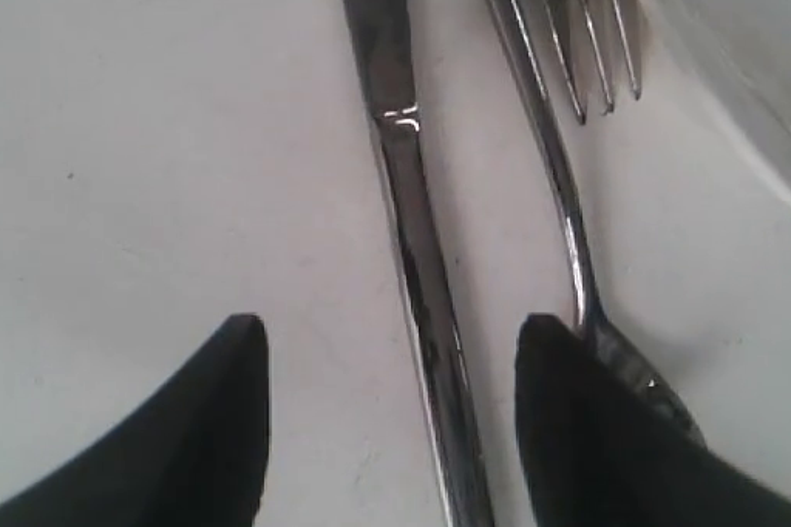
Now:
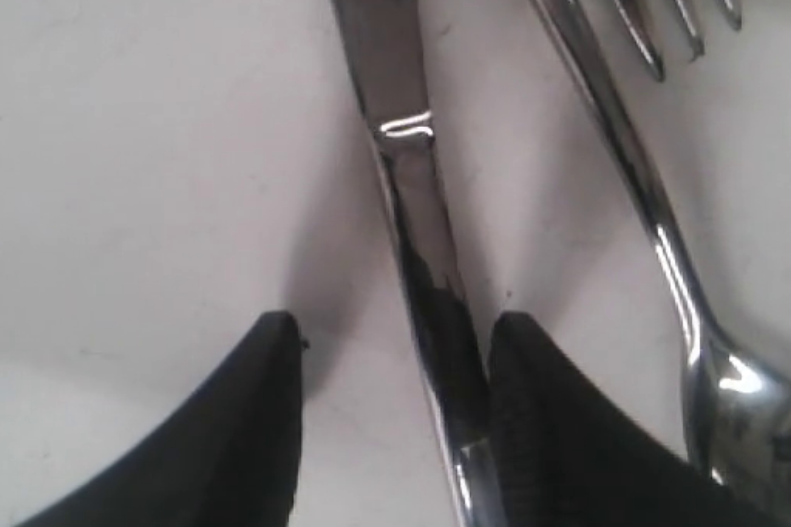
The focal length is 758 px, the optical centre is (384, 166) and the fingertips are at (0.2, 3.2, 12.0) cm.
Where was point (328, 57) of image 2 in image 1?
[349, 57]
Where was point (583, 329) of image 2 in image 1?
[507, 294]
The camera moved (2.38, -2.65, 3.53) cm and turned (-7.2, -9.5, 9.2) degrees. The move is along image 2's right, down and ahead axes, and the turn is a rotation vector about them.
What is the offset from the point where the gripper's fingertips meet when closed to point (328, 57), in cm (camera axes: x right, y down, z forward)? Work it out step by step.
In image 1: (349, 57)
Lens distortion: small
Without the rotation = (349, 57) rotated by (7.2, 9.5, -9.2) degrees = (450, -46)
Shift in x = 450 - 328 = 122 px
Pixels from centre = 450 - 384 = 66 px
Depth = (focal length × move right - pixels from centre × move ahead) / shift = (758 × 2.38 - 66 × 3.53) / 122 = (1804.04 - 232.98) / 122 = 1571.06 / 122 = 12.9 cm
Right of the camera = (x - centre x) × depth / focal length = (328 - 384) × 12.9 / 758 = -1.0 cm
Down from the camera = (y - centre y) × depth / focal length = (57 - 166) × 12.9 / 758 = -1.9 cm
Offset = (right, down, depth) - fingertips = (-1.0, -1.9, 12.9) - (0.2, 3.2, 12.0) = (-1.2, -5.1, 0.9) cm
Between the fingers? no
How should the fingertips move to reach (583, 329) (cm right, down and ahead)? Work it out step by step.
In image 1: (507, 294)
Lens distortion: small
Without the rotation = (507, 294) rotated by (7.2, 9.5, -9.2) degrees = (650, 169)
Shift in y = 169 - 329 = -160 px
Pixels from centre = 169 - 166 = 3 px
Depth = (focal length × move down - pixels from centre × move ahead) / shift = (758 × (-2.65) - 3 × 3.53) / (-160) = (-2008.7 - 10.59) / (-160) = -2019.29 / (-160) = 12.6 cm
Right of the camera = (x - centre x) × depth / focal length = (583 - 384) × 12.6 / 758 = 3.3 cm
Down from the camera = (y - centre y) × depth / focal length = (329 - 166) × 12.6 / 758 = 2.7 cm
Offset = (right, down, depth) - fingertips = (3.3, 2.7, 12.6) - (0.2, 3.2, 12.0) = (3.1, -0.5, 0.6) cm
Between the fingers? maybe
